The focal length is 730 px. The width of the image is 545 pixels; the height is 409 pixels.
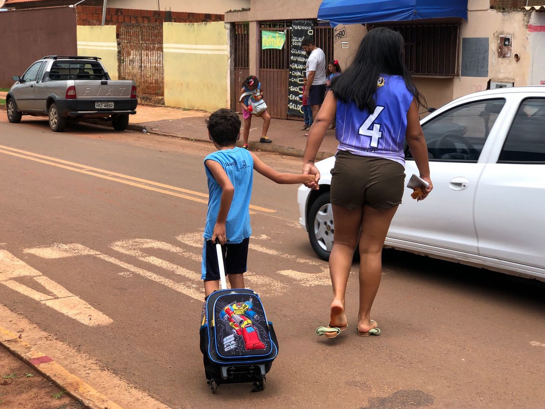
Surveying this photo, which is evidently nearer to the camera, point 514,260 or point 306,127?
point 514,260

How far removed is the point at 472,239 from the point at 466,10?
9.55m

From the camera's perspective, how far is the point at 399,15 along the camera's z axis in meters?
13.4

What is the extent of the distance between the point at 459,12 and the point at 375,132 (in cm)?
1017

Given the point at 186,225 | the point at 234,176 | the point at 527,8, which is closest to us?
the point at 234,176

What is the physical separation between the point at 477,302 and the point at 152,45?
63.4 ft

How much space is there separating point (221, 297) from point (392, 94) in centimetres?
165

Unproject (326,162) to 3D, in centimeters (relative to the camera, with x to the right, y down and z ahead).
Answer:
(51, -39, 676)

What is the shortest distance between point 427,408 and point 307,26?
1491 centimetres

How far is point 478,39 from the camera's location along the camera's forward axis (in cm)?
1390

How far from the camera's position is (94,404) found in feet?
12.7

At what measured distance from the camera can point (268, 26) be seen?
19.0 meters

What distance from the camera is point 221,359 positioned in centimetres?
386

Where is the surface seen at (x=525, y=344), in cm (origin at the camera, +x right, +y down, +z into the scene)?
(166, 92, 475)

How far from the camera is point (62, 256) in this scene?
696cm

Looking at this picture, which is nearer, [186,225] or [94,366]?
[94,366]

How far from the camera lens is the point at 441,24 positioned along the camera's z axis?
14.4 metres

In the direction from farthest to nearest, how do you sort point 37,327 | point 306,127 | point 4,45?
1. point 4,45
2. point 306,127
3. point 37,327

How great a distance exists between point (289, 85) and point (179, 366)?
14.5 metres

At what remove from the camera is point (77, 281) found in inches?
245

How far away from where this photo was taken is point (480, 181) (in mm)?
5442

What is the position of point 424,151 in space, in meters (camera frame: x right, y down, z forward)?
(1.00, -0.35, 4.75)

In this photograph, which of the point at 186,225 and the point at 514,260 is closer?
the point at 514,260
